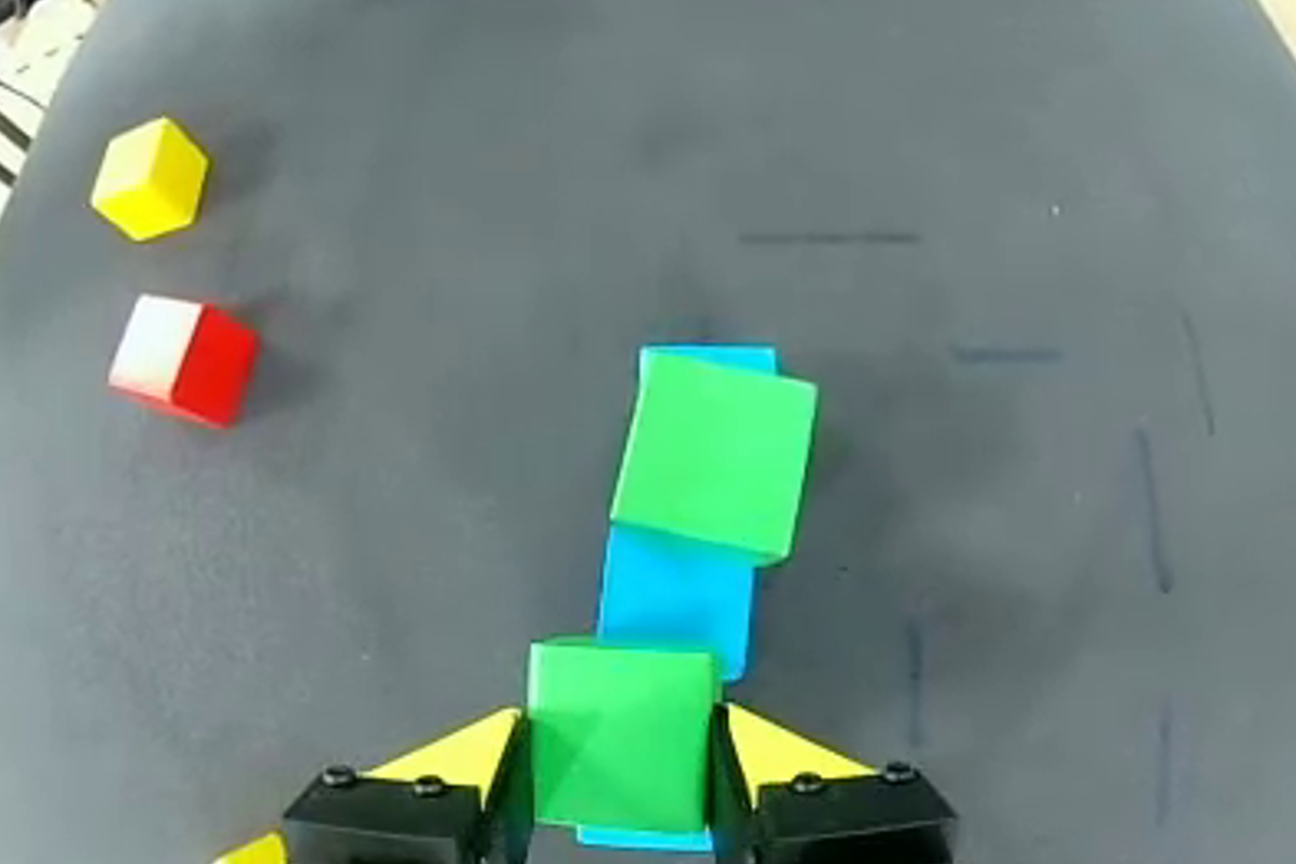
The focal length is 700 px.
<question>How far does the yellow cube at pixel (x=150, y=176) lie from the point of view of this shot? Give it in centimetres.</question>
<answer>Its depth is about 17.4 cm.</answer>
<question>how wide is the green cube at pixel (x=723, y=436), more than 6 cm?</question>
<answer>No.</answer>
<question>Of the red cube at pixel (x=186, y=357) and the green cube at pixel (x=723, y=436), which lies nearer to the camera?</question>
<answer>the green cube</answer>
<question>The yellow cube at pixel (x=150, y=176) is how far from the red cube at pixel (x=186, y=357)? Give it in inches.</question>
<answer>roughly 3.2 in</answer>
